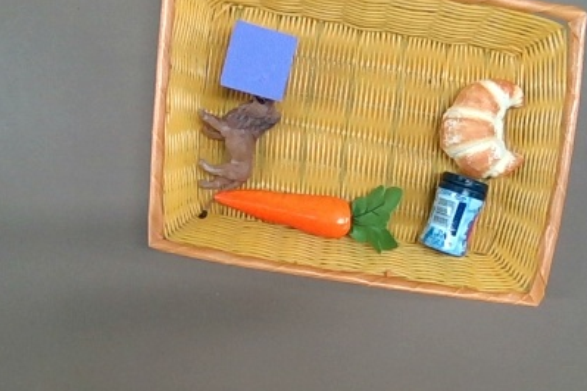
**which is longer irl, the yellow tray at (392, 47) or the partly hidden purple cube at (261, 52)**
yellow tray

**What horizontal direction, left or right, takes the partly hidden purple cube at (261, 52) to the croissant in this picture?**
right

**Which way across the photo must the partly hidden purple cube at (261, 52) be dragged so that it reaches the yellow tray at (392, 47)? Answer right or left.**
right

